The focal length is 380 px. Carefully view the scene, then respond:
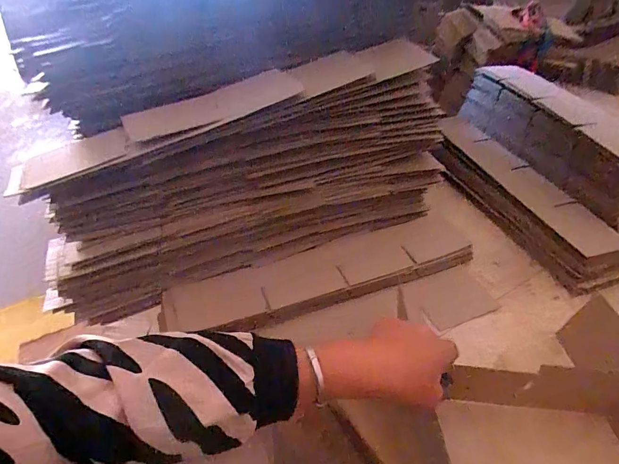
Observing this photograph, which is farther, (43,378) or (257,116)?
(257,116)

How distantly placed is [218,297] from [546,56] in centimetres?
149.7

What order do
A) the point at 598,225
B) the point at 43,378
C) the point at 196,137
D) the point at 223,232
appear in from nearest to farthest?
the point at 43,378
the point at 196,137
the point at 223,232
the point at 598,225

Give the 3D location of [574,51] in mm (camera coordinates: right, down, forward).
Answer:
(1013, -692, 1437)

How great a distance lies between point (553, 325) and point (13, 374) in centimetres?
64.9

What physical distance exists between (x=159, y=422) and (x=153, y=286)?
1.094 ft

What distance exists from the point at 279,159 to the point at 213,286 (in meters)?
0.23

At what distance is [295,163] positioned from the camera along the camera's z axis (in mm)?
582

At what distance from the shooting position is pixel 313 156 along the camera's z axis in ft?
1.93

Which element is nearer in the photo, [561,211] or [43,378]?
[43,378]

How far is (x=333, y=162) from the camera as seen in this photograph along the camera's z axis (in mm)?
606

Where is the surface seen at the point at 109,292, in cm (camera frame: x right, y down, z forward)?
(-29.0, 8.7, 54.6)

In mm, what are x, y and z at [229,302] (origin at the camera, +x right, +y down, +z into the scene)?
(-131, 114, 614)

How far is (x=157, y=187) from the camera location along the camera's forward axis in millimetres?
532

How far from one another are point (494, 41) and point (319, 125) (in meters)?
1.00

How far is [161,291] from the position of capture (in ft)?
1.88

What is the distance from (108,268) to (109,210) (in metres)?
0.08

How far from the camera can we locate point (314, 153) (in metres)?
0.59

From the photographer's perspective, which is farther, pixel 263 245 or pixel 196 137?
pixel 263 245

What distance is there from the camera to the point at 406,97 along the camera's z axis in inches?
25.14

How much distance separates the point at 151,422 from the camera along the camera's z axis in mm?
261

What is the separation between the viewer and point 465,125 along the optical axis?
0.93m

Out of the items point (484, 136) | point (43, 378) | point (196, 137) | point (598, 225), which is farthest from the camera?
point (484, 136)
